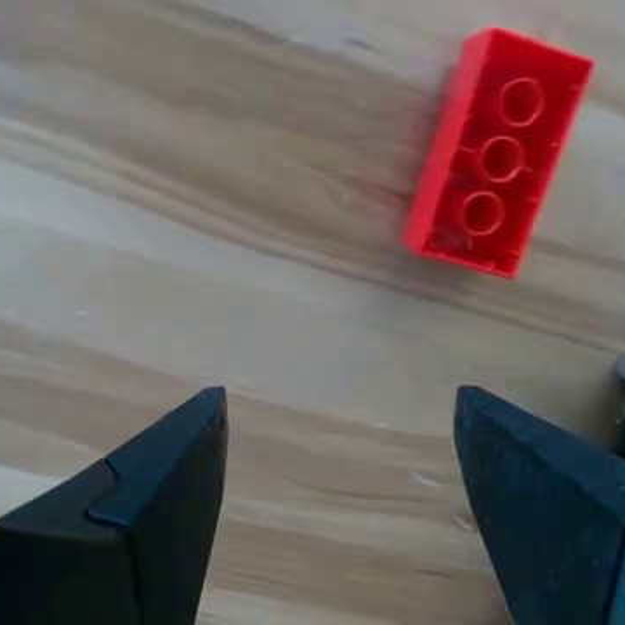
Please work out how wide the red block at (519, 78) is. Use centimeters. 3.5 cm.
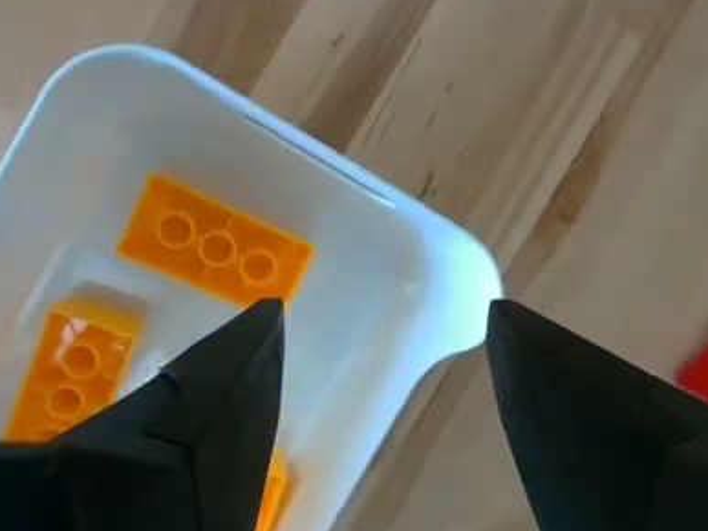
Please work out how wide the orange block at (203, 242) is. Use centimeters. 3.2 cm.
